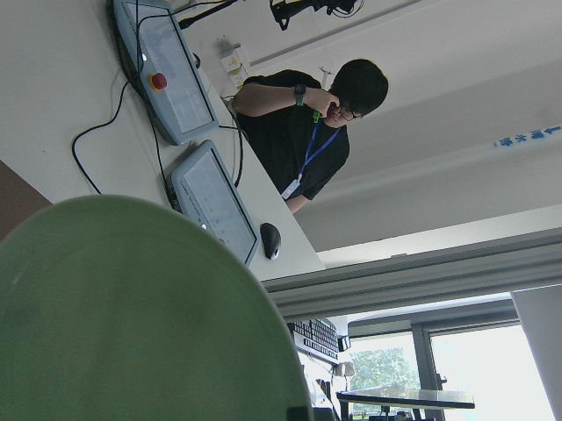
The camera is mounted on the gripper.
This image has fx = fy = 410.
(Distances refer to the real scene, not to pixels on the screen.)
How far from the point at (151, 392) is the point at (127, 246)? 66 mm
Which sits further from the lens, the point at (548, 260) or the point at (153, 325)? the point at (548, 260)
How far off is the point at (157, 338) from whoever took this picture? 184 mm
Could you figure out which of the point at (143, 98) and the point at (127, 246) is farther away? the point at (143, 98)
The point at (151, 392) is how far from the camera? 178 mm
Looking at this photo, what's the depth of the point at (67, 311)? 187 mm
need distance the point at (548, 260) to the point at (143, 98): 711 mm
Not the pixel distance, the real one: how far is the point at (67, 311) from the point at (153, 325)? 41 mm
